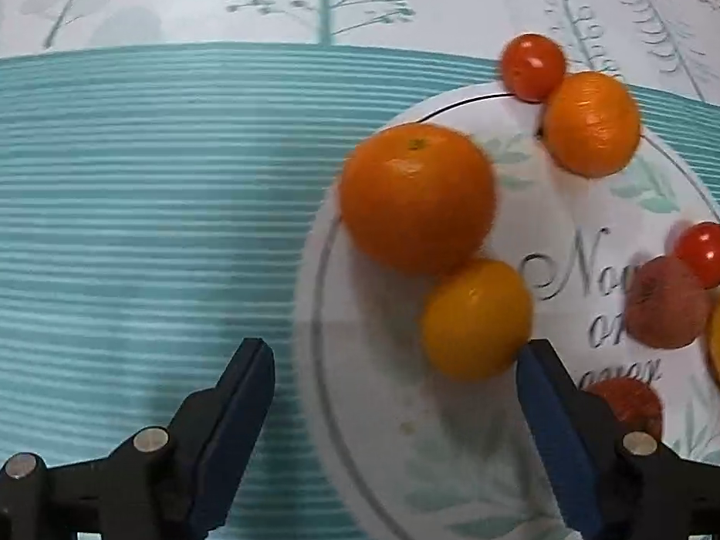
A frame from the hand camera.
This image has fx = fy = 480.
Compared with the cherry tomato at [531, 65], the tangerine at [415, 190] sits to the left in the photo.
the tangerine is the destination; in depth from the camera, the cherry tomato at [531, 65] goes closer
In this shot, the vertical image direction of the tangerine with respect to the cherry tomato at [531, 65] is down.
